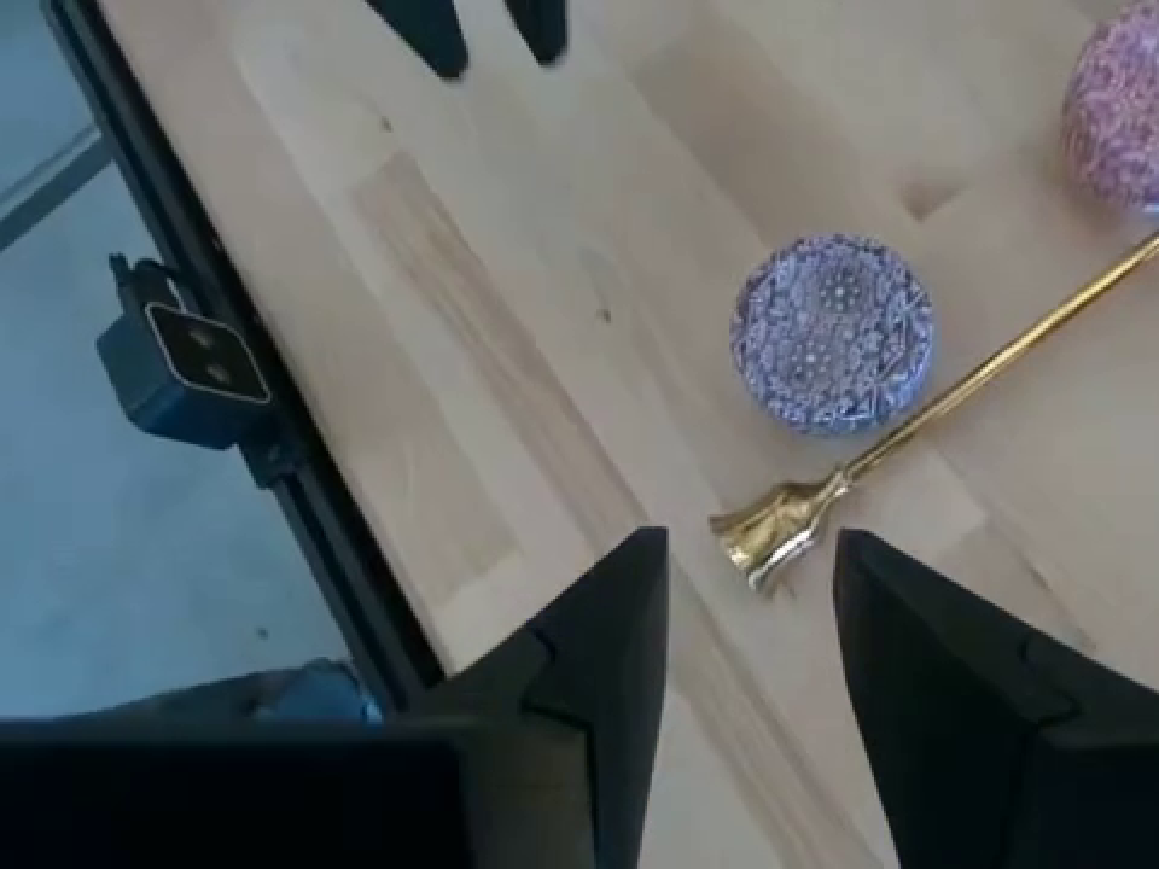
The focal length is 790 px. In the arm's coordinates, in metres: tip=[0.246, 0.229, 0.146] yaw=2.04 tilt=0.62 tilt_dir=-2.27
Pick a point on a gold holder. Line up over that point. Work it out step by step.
Gold holder: pixel (769, 532)
Spot straight below the gripper: (848, 583)
Gap right in the image ≈ -0.021 m
Gap up in the image ≈ 0.015 m
Image right, in the arm's axes = (cos(yaw), sin(yaw)) = (cos(2.04), sin(2.04)) = (-0.452, 0.892)
Image up, in the arm's axes = (-sin(yaw), cos(yaw)) = (-0.892, -0.452)
Move = gap right × image right + gap up × image up = -0.021 × (-0.452, 0.892) + 0.015 × (-0.892, -0.452) = (-0.004, -0.026) m
Goal = tip + move = (0.246, 0.229) + (-0.004, -0.026) = (0.242, 0.203) m
Distance to move = √((-0.004)² + (-0.026)²) = 0.026 m
Lined up before moving (within 0.02 m)? 0.026 ≥ 0.02, so no
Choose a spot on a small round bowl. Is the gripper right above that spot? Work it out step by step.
Small round bowl: pixel (831, 312)
Spot straight below the gripper: (848, 583)
Gap right in the image ≈ 0.001 m
Gap up in the image ≈ 0.081 m
Image right, in the arm's axes = (cos(yaw), sin(yaw)) = (cos(2.04), sin(2.04)) = (-0.452, 0.892)
Image up, in the arm's axes = (-sin(yaw), cos(yaw)) = (-0.892, -0.452)
Move = gap right × image right + gap up × image up = 0.001 × (-0.452, 0.892) + 0.081 × (-0.892, -0.452) = (-0.073, -0.036) m
Goal = tip + move = (0.246, 0.229) + (-0.073, -0.036) = (0.173, 0.193) m
Distance to move = √((-0.073)² + (-0.036)²) = 0.081 m
Lined up (within 0.02 m)? 0.081 ≥ 0.02, so no
